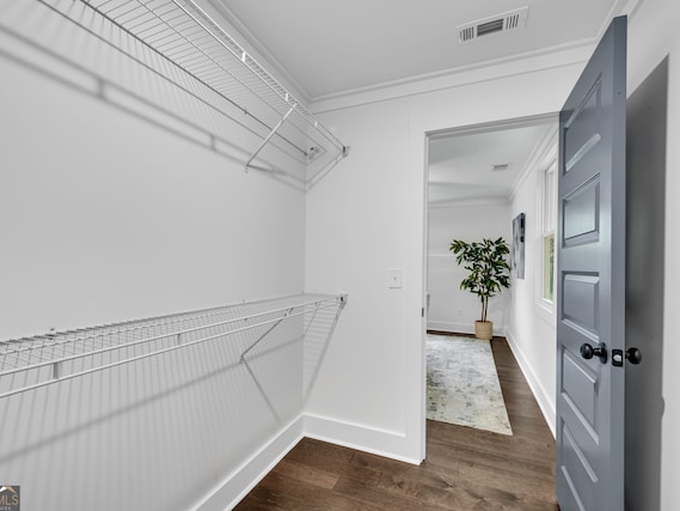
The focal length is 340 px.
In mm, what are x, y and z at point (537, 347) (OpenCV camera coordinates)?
(1861, 872, 3342)

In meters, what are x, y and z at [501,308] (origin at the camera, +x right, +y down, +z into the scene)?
(2.71, 0.89, 5.91)

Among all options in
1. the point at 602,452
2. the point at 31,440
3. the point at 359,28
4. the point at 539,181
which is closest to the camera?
the point at 31,440

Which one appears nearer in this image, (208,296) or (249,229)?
(208,296)

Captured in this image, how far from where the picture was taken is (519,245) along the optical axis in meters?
4.57

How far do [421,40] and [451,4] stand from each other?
9.8 inches

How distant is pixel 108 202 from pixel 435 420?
101 inches

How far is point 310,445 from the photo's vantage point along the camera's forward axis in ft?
7.19

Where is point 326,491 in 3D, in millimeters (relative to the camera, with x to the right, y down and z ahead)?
(-70, 1209, 1766)

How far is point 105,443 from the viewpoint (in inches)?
42.4

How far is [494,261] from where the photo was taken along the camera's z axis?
5655mm

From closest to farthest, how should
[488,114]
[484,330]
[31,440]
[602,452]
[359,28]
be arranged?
[31,440] < [602,452] < [359,28] < [488,114] < [484,330]

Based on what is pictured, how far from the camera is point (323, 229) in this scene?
7.62 feet

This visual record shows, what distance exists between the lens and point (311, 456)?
2.07 metres

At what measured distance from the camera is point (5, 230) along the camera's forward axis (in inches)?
32.5

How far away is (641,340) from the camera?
133cm

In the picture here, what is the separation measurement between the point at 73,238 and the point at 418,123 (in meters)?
1.82

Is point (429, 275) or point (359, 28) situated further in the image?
point (429, 275)

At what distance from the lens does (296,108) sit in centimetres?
162

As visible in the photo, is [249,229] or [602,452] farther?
[249,229]

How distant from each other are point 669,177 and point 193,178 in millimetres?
1698

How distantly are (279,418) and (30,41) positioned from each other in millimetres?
1998

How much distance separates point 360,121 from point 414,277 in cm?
105
